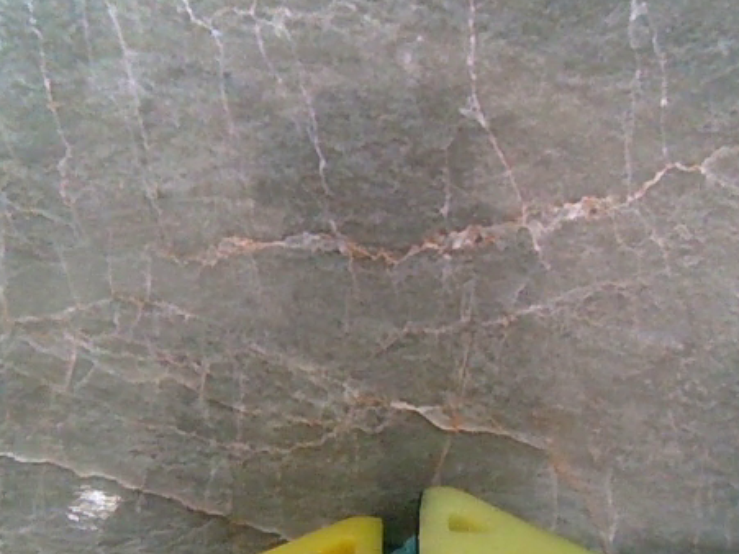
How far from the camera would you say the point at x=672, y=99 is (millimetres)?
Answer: ~85 mm.
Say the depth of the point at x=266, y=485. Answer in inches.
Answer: ~3.7 in.
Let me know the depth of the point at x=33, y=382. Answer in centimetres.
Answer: ~9.0 cm.
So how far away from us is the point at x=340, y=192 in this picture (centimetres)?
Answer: ~8.7 cm.
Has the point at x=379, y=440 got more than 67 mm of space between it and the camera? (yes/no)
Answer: Yes.
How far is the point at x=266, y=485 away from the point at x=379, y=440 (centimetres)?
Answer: ~1.8 cm.
